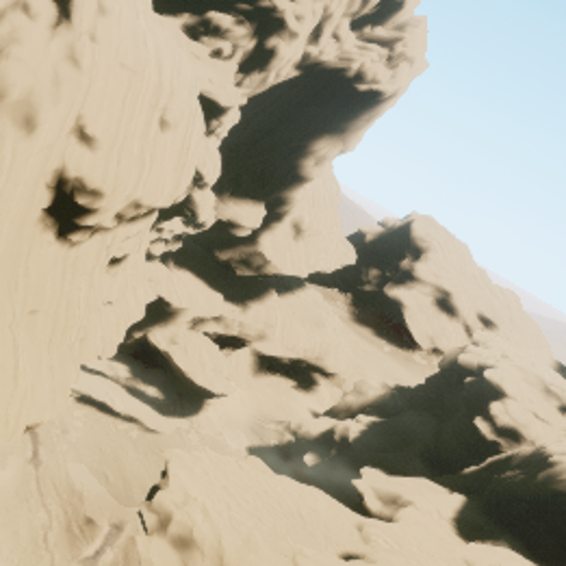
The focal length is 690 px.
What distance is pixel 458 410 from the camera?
226ft

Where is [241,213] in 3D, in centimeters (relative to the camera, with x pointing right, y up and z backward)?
(-426, 738, -7054)

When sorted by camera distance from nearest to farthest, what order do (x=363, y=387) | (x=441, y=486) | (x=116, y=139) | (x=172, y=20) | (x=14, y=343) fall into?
(x=14, y=343), (x=116, y=139), (x=172, y=20), (x=441, y=486), (x=363, y=387)

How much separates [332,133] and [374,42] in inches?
402

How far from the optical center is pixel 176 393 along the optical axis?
67.0 m

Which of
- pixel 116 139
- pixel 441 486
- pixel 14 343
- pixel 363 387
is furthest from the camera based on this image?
pixel 363 387

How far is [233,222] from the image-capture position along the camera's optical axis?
70729 mm

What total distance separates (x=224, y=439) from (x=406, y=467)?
1693 cm

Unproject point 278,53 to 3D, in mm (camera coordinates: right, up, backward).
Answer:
(-382, 18496, -54008)

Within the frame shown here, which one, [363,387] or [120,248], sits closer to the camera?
[120,248]

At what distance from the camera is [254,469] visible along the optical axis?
41.6m

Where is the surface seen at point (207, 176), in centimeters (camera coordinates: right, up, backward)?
(-566, 807, -5092)

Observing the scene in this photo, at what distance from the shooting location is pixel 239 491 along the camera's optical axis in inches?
1450

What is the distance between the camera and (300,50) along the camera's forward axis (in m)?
57.8

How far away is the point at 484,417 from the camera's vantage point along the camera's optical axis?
57.6 m

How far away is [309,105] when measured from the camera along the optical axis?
6372 centimetres

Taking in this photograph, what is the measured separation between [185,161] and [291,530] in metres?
21.8

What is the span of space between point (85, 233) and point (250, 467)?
646 inches

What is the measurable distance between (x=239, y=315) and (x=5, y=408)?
48.3 meters

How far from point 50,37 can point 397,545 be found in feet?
107

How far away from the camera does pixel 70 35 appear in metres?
35.4

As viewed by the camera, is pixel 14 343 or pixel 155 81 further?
pixel 155 81
